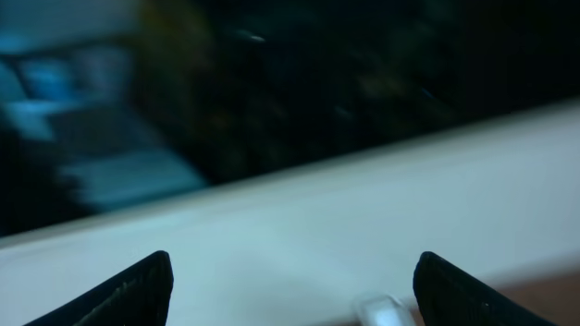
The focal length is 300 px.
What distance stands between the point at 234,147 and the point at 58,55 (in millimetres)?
313

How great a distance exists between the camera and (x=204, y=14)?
483 millimetres

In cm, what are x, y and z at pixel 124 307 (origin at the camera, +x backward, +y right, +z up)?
(-7.6, -4.2, -3.7)

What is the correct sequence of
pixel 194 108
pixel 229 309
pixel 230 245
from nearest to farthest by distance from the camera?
pixel 194 108 < pixel 230 245 < pixel 229 309

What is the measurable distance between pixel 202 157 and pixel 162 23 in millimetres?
234

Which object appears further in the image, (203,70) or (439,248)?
(439,248)

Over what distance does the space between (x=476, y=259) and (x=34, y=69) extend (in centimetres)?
92.7

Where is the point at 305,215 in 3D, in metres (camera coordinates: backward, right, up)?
(-0.573, 0.030, -0.100)

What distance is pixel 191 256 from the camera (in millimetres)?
574

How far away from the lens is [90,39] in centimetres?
47.1

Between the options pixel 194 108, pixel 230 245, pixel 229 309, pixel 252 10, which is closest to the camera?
pixel 252 10

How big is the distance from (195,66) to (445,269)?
51.4 centimetres

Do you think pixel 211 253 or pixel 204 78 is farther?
pixel 211 253

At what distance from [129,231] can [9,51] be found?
0.340 metres

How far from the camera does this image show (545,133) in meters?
0.589

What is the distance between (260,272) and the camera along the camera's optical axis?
0.609 meters

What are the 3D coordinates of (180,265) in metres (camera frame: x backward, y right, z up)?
(-0.579, -0.211, -0.198)

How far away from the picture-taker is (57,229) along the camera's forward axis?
22.08 inches

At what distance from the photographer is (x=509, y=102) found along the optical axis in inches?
24.66

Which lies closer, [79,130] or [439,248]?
[79,130]

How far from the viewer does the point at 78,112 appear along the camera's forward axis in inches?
19.92

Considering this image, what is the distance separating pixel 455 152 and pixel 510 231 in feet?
0.785

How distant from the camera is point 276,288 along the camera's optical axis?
0.629 meters
